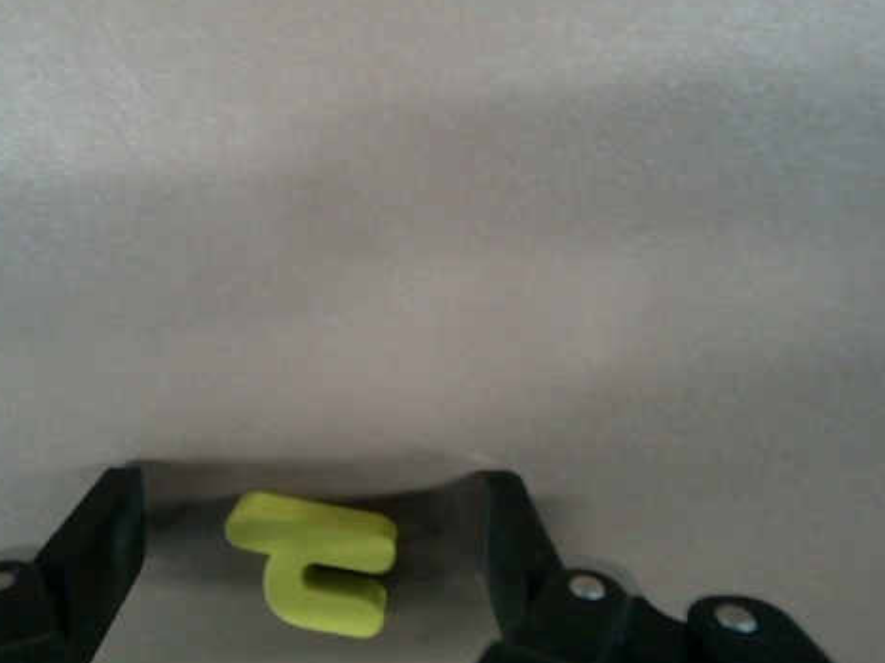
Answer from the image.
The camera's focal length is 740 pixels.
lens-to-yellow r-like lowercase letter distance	14.4 centimetres
